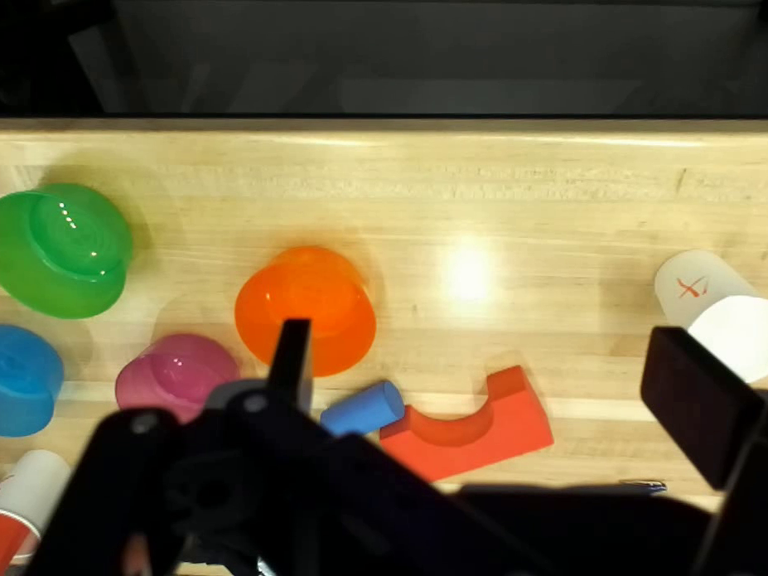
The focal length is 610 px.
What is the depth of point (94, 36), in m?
1.381
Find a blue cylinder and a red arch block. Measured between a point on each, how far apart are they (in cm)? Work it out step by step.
Blue cylinder: pixel (374, 407), depth ≈ 56.6 cm
Red arch block: pixel (440, 448), depth ≈ 58.2 cm
Gap in the image plane ≈ 7.7 cm
Depth gap = 58.2 − 56.6 = 1.6 cm
Total distance = √(gap in the image plane² + depth gap²) = √(7.7² + 1.6²) = 7.9 cm
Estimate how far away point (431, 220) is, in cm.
49.9
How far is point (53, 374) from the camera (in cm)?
58.8
